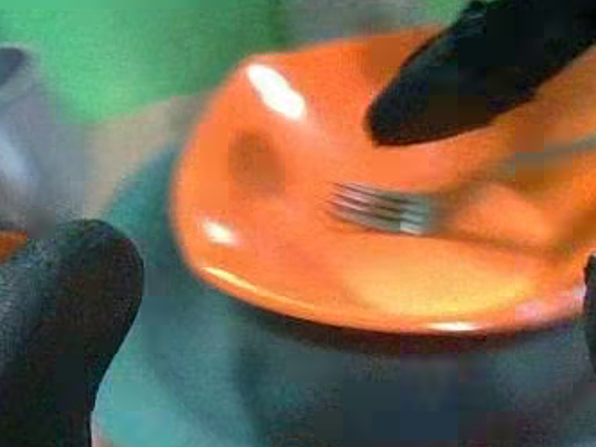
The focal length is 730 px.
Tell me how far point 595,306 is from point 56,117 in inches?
12.36

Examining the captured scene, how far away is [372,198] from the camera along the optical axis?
31.1 centimetres

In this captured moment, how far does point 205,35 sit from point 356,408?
0.276m

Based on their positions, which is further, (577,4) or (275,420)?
(275,420)

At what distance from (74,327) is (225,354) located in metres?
0.183

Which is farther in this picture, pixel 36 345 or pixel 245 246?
pixel 245 246

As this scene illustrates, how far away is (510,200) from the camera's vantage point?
0.977 feet

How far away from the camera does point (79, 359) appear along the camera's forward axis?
0.266 ft

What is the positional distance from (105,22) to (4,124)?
0.125 m

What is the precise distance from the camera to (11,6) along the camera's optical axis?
405mm

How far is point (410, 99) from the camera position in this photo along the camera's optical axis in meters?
0.195

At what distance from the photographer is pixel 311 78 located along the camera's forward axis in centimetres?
32.2

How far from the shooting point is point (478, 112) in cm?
19.2

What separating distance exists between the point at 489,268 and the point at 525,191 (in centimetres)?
4.2

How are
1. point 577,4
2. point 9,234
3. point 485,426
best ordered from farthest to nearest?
1. point 9,234
2. point 485,426
3. point 577,4

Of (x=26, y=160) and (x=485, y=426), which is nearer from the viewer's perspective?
(x=485, y=426)

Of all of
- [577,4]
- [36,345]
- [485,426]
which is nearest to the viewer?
[36,345]

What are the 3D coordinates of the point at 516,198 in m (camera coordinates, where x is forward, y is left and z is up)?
(0.296, -0.088, 0.010)

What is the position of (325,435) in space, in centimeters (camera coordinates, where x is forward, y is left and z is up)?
(22.9, -0.9, -6.6)

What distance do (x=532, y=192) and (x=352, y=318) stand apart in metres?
0.133

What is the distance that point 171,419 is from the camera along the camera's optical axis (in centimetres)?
23.1

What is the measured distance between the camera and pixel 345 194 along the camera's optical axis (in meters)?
0.313

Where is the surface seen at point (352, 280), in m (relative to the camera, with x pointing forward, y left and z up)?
(0.276, -0.020, -0.022)
